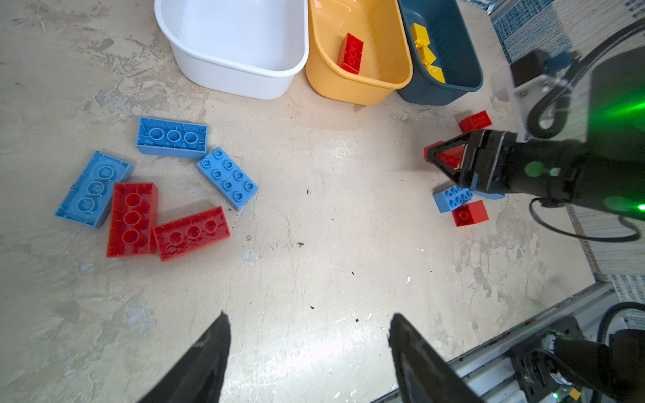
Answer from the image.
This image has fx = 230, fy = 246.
Operator: Which direction, left or right, must x grow across the image so that the blue brick at (86, 205) gets a smaller x than the red lego at (191, 232)?
Options: left | right
Robot: right
Operator: To drag the blue brick at (86, 205) toward the middle of the image, which side of it do you hold, right or left?
Options: left | right
Robot: right
Operator: To centre the red lego at (191, 232), which direction would be productive to pan, left or right?
Options: left | right
Robot: left
